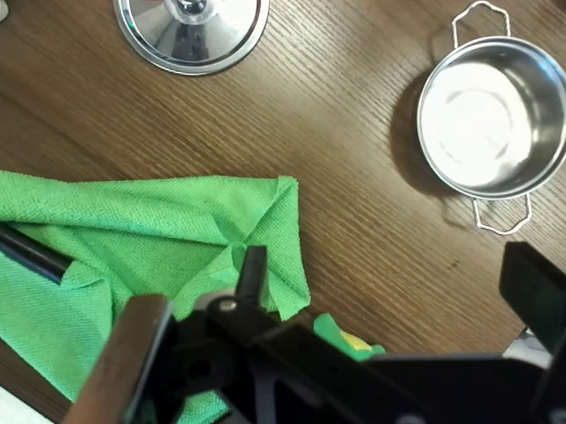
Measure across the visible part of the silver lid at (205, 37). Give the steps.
Physical size: about 8.7 cm
Edges: (125, 37), (259, 37)
Apparent size = 259 - 125 = 134 px
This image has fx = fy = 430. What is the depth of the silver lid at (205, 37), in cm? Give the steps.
Depth = focal length * physical size / apparent size = 430 * 8.7 / 134 = 27.9 cm
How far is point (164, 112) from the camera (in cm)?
28.8
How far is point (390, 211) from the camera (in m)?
0.301
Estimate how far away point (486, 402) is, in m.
0.085
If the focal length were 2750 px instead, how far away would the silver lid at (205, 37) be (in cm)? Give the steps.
Depth = focal length * physical size / apparent size = 2750 * 8.7 / 134 = 178.5 cm
